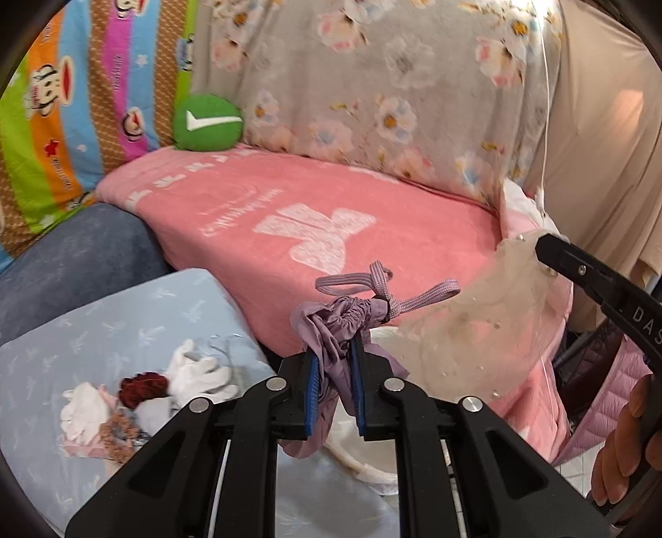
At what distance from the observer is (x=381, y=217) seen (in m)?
0.661

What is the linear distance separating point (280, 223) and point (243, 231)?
9.0 cm

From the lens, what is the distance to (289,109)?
0.896 meters

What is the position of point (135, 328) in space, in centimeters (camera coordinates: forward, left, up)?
(32.4, 34.0, -9.8)

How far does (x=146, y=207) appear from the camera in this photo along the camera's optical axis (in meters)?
0.561

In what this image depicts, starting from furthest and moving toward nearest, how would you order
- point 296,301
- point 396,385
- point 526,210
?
1. point 526,210
2. point 296,301
3. point 396,385

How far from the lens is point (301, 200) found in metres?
0.671

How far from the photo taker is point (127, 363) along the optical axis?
0.273 meters

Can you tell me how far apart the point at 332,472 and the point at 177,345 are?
0.289 meters

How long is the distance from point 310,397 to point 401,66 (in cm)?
96.5

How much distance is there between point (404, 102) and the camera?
0.728m

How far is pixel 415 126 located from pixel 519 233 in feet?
1.723

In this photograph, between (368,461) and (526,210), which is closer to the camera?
(368,461)

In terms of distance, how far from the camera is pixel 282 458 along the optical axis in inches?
9.41

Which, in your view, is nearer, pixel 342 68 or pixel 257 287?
pixel 257 287

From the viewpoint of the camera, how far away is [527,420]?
1.133ft

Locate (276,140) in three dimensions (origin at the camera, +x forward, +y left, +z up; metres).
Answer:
(1.028, 0.273, 0.589)

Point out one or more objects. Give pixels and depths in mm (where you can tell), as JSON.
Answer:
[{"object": "white-lined trash bin", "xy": [363, 455], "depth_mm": 251}, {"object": "dark red scrunchie", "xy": [142, 386], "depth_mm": 221}, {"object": "light blue cushion", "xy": [83, 330]}, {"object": "purple drawstring pouch", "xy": [343, 318], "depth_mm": 115}]
